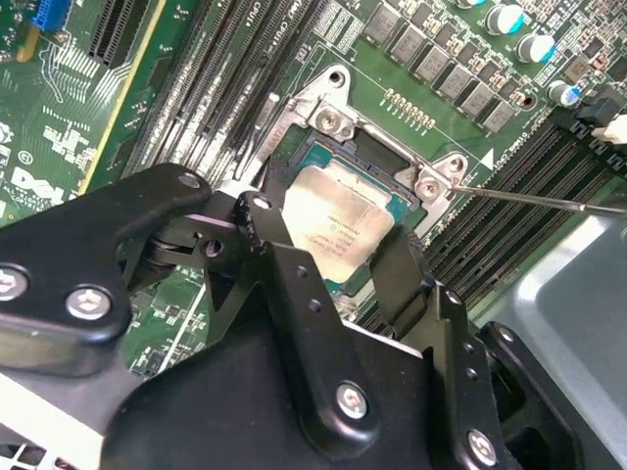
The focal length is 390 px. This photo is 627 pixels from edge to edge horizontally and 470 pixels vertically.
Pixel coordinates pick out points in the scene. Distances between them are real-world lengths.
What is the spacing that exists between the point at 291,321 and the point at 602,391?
0.400ft

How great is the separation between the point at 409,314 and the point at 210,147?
3.65 inches

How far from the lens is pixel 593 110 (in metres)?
0.126

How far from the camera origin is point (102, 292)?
2.51 inches

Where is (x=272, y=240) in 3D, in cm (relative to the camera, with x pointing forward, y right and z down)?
(10.1, -1.0, 0.2)

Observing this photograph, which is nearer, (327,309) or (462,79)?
(327,309)

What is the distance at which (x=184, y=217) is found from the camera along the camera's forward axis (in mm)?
99

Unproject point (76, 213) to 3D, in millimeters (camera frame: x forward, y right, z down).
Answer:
(76, -46, -4)

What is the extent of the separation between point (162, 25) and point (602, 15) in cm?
13.9

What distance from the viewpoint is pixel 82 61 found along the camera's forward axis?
13.1 centimetres

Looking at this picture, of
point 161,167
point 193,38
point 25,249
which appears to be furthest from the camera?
point 193,38

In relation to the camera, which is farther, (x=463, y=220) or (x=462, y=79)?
(x=463, y=220)

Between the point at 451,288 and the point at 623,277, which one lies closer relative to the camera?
the point at 623,277

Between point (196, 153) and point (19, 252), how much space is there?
90 millimetres

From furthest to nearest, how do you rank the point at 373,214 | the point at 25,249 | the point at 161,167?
the point at 373,214 > the point at 161,167 > the point at 25,249

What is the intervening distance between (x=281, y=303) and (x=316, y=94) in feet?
0.281

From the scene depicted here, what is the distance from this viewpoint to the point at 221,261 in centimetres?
10.8

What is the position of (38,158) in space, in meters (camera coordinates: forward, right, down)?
(0.147, -0.105, -0.028)

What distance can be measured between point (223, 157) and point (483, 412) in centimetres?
11.6

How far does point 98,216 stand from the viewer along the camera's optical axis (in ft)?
0.256

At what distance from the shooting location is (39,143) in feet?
0.474

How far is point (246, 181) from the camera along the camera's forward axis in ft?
0.497

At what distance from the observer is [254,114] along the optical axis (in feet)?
0.457
